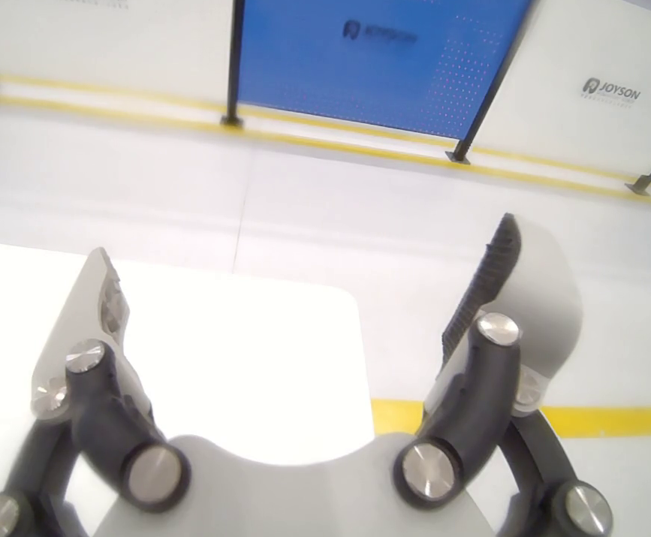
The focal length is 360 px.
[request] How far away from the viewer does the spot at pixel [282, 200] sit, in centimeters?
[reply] I'd say 159.0 centimeters.
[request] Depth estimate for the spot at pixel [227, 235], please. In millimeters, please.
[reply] Estimated at 1390 millimeters.
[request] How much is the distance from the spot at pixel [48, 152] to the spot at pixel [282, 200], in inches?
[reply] Approximately 42.9 inches.
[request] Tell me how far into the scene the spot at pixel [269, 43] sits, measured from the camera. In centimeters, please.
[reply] Depth: 174.0 centimeters.
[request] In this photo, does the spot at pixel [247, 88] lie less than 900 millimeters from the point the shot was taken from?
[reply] no
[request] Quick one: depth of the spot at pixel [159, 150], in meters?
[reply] Around 1.649 meters.
